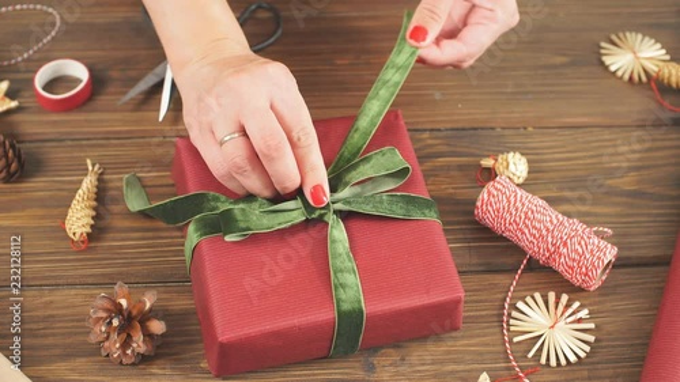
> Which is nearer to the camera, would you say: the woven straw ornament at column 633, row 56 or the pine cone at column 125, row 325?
It's the pine cone.
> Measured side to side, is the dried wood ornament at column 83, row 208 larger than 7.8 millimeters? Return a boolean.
True
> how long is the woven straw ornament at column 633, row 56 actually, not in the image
Looks like 58 millimeters.
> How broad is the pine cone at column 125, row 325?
Just about 52 millimeters.
